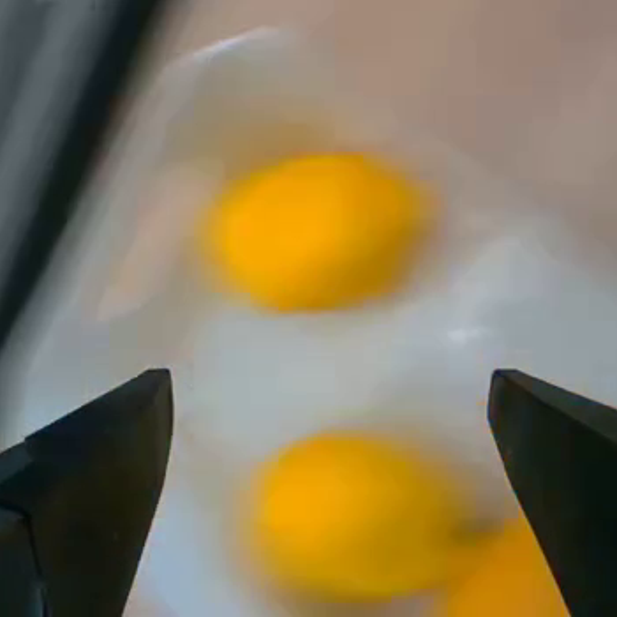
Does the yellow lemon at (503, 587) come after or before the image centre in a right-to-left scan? before
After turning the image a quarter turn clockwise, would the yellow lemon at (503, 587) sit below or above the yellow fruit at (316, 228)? below
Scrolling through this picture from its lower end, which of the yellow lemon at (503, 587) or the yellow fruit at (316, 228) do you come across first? the yellow lemon
